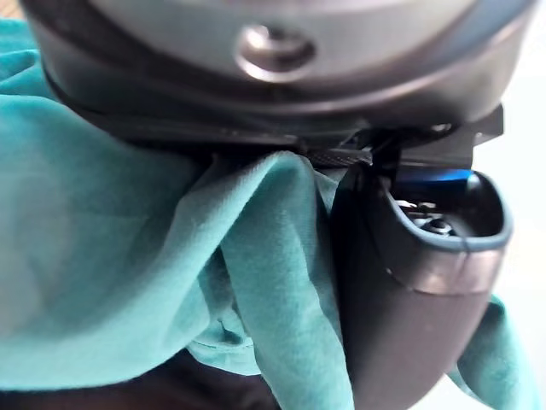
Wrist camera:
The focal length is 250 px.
[request] I need to know: is the surface at [43, 86] over 0.17 m from the camera?
[a] No
[b] Yes
[reply] a
[request] I need to know: is the surface at [235, 255] over 0.031 m from the camera?
[a] No
[b] Yes
[reply] b
[request] I need to know: is the surface at [90, 239] over 0.03 m from the camera?
[a] No
[b] Yes
[reply] b
[request] I need to know: is the surface at [389, 318] over 0.035 m from the camera?
[a] No
[b] Yes
[reply] b
[request] I need to know: is the surface at [117, 78] over 0.08 m from the camera?
[a] Yes
[b] No
[reply] b
[request] I need to know: is the surface at [108, 375] over 0.043 m from the camera?
[a] No
[b] Yes
[reply] b
[request] Say how far the surface at [43, 86] is from the surface at [235, 255].
[a] 0.054 m
[b] 0.089 m
[c] 0.146 m
[d] 0.239 m
[reply] b
[request] Give me the range from the camera to the surface at [72, 145].
[a] 0.040 m
[b] 0.064 m
[reply] b
